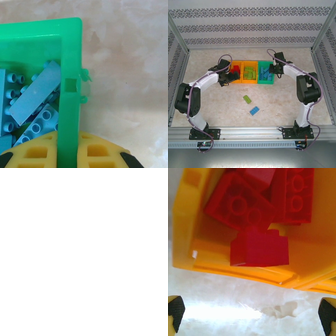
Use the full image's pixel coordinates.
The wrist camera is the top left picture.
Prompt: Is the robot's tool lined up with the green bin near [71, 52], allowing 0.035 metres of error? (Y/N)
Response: N

